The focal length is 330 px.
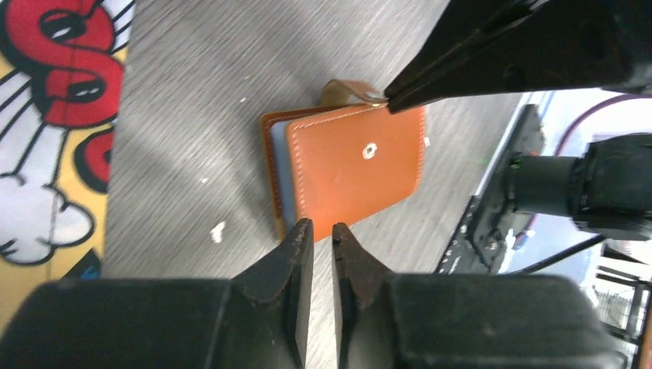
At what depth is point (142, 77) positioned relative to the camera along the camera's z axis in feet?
0.453

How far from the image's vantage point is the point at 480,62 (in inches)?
4.10

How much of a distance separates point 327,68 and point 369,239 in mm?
121

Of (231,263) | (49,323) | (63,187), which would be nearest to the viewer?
(49,323)

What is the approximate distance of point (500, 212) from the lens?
0.359 metres

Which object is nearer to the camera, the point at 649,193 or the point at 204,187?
the point at 204,187

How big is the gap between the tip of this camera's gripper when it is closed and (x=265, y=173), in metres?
0.050

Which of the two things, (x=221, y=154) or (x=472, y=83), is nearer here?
(x=472, y=83)

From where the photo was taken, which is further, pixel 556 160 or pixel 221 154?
pixel 556 160

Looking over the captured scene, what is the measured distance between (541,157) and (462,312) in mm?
383

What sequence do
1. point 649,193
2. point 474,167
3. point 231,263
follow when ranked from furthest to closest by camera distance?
point 474,167, point 649,193, point 231,263

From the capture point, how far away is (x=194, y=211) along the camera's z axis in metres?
0.158

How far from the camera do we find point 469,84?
11.3cm

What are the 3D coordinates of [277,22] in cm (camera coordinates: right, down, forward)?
(-2.6, -8.8, 17.7)

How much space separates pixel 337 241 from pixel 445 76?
0.234ft

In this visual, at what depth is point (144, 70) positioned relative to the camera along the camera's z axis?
139 millimetres

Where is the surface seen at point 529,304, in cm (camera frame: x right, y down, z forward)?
(2.0, 1.2, 3.3)

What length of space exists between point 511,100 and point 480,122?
7.7cm

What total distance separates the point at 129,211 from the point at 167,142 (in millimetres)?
33

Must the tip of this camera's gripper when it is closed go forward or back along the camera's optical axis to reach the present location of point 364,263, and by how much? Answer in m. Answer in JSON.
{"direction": "back", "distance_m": 0.057}

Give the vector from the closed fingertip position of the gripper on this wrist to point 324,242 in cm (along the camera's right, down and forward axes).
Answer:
(0.2, 1.8, 6.4)

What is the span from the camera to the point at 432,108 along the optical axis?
275mm

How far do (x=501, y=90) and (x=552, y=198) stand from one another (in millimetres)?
285

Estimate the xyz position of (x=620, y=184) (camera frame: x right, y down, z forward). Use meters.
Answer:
(0.245, -0.002, 0.273)

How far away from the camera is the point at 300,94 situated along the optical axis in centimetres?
19.0

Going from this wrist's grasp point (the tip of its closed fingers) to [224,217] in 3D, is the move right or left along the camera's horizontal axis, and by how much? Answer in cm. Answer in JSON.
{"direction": "left", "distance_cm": 4.9}

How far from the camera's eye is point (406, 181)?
0.718ft
